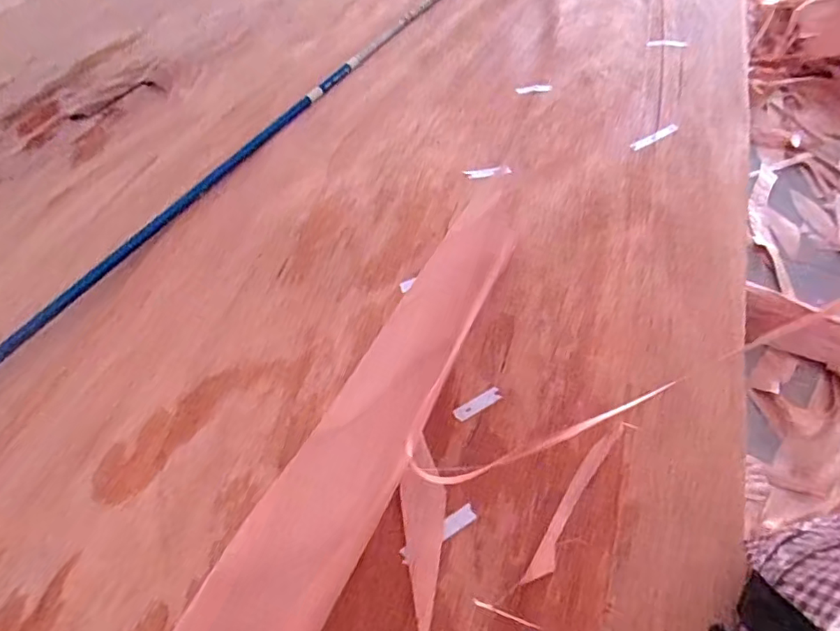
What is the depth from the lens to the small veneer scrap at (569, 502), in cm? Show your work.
Edges: (621, 421), (530, 582)
True size across the view: about 15.3 cm
Size in the image = sqrt((621 - 530)^2 + (582 - 421)^2) = 185 px
Focal length: about 510 px
Depth = focal length * true size / size in the image = 510 * 15.3 / 185 = 42.2 cm
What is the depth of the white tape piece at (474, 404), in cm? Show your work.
Edges: (454, 418), (499, 391)
True size across the view: about 5.0 cm
Size in the image = sqrt((499 - 454)^2 + (418 - 391)^2) = 52 px
Depth = focal length * true size / size in the image = 510 * 5.0 / 52 = 49.0 cm
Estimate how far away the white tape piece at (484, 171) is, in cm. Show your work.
Edges: (464, 175), (511, 169)
True size across the view: about 6.1 cm
Size in the image = sqrt((511 - 464)^2 + (175 - 169)^2) = 47 px
Depth = focal length * true size / size in the image = 510 * 6.1 / 47 = 66.2 cm
